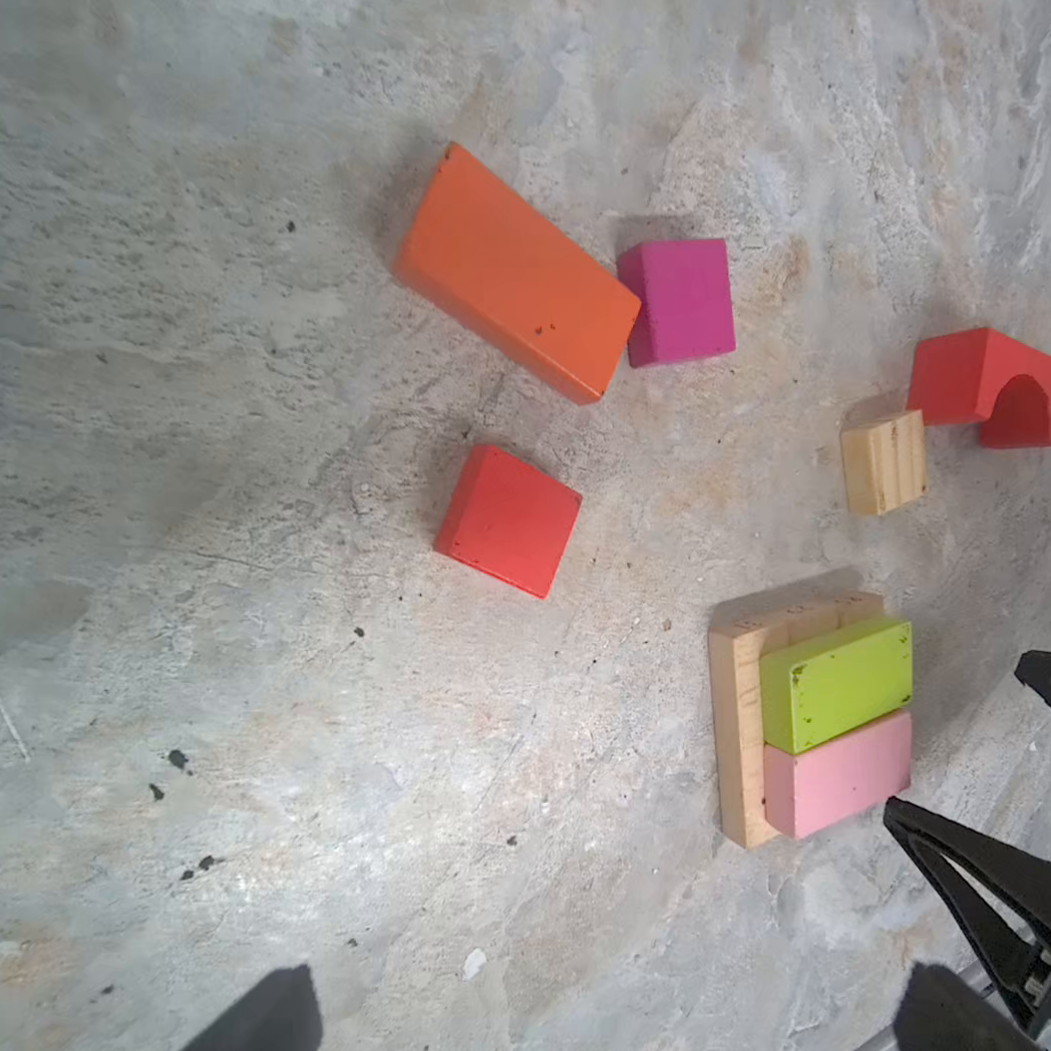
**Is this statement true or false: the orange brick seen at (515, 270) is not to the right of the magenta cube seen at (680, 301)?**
true

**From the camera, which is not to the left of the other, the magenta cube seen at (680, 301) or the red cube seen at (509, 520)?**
the magenta cube

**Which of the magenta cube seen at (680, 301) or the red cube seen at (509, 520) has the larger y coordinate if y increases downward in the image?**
the red cube

